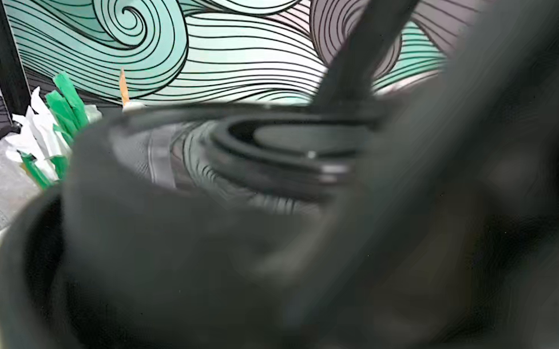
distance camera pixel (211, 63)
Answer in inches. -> ~23.6 in
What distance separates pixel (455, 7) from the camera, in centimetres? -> ~50.2 cm
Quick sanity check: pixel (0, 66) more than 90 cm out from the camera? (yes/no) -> no
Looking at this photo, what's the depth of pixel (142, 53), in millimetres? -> ~614 mm
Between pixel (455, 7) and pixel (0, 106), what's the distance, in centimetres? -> ~71.6 cm
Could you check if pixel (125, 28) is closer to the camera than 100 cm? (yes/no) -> yes
